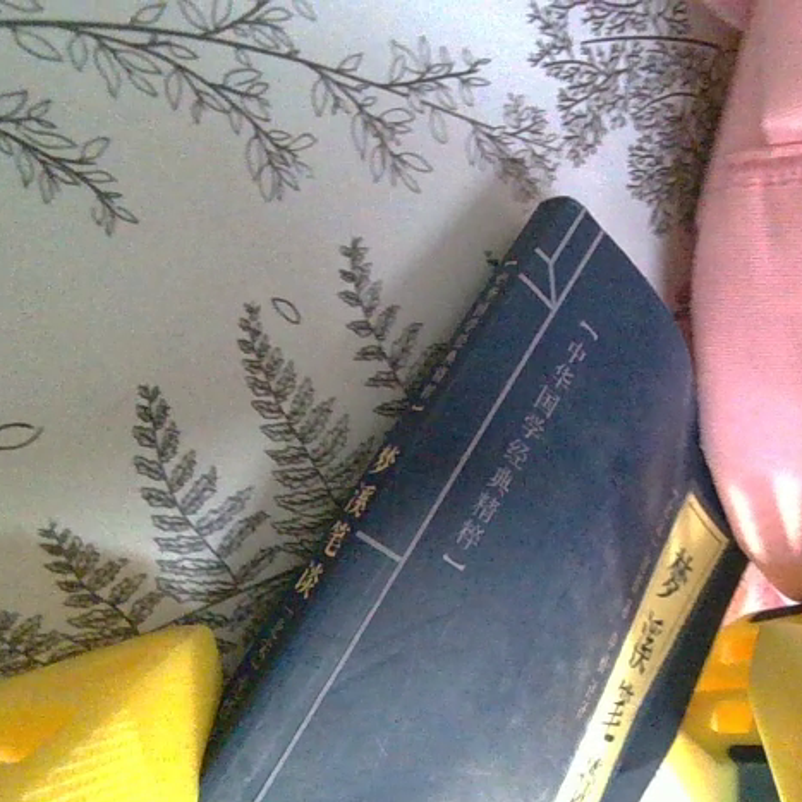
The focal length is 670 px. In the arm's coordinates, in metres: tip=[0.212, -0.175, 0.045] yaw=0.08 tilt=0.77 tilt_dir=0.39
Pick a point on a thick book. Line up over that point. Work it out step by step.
Thick book: pixel (510, 601)
Spot straight below the gripper: (427, 620)
Offset right in the image ≈ 0.018 m
Offset up in the image ≈ -0.003 m
Image right, in the arm's axes = (cos(yaw), sin(yaw)) = (cos(0.08), sin(0.08)) = (0.997, 0.080)
Image up, in the arm's axes = (-sin(yaw), cos(yaw)) = (-0.080, 0.997)
Move = offset right × image right + offset up × image up = 0.018 × (0.997, 0.080) + (-0.003) × (-0.080, 0.997) = (0.018, -0.002) m
Target = tip + move = (0.212, -0.175) + (0.018, -0.002) = (0.230, -0.177) m
Distance to move = √(0.018² + (-0.002)²) = 0.018 m
Lined up before the move (within 0.02 m)? 0.018 < 0.02, so yes
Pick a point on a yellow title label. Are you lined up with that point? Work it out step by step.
Yellow title label: pixel (694, 548)
Spot straight below the gripper: (427, 620)
Offset right in the image ≈ 0.082 m
Offset up in the image ≈ -0.016 m (measured in the arm's xy plane; from this camera angle, the point appears above the landing spot)
Image right, in the arm's axes = (cos(yaw), sin(yaw)) = (cos(0.08), sin(0.08)) = (0.997, 0.080)
Image up, in the arm's axes = (-sin(yaw), cos(yaw)) = (-0.080, 0.997)
Move = offset right × image right + offset up × image up = 0.082 × (0.997, 0.080) + (-0.016) × (-0.080, 0.997) = (0.083, -0.009) m
Target = tip + move = (0.212, -0.175) + (0.083, -0.009) = (0.295, -0.184) m
Distance to move = √(0.083² + (-0.009)²) = 0.083 m
Lined up (within 0.02 m)? 0.083 ≥ 0.02, so no
